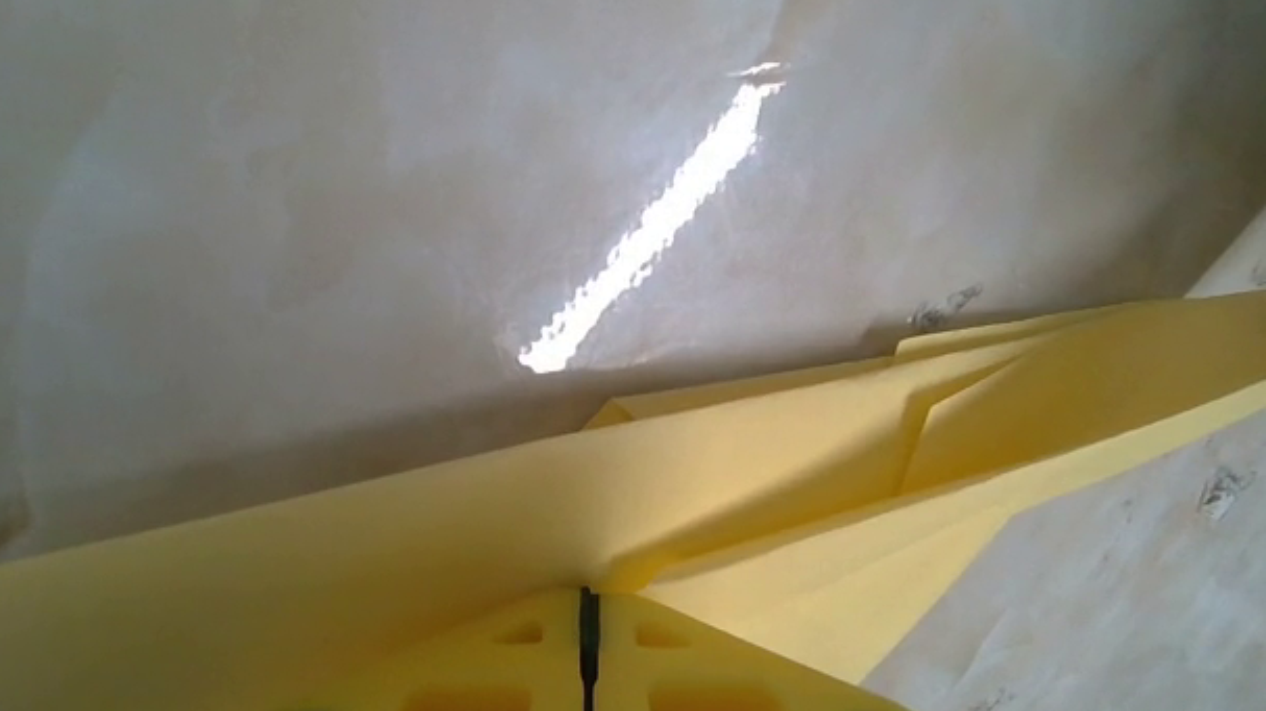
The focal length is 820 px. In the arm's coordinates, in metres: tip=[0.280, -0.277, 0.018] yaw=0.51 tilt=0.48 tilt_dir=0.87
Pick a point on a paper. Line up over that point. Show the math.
Paper: pixel (829, 501)
Spot straight below the gripper: (574, 612)
Error right in the image ≈ 0.032 m
Error up in the image ≈ 0.011 m
Image right, in the arm's axes = (cos(yaw), sin(yaw)) = (cos(0.51), sin(0.51)) = (0.873, 0.488)
Image up, in the arm's axes = (-sin(yaw), cos(yaw)) = (-0.488, 0.873)
Move = error right × image right + error up × image up = 0.032 × (0.873, 0.488) + 0.011 × (-0.488, 0.873) = (0.023, 0.025) m
Goal = tip + move = (0.280, -0.277) + (0.023, 0.025) = (0.303, -0.252) m
Length of the move = √(0.023² + 0.025²) = 0.034 m
Lined up before the move (within 0.02 m)? 0.034 ≥ 0.02, so no
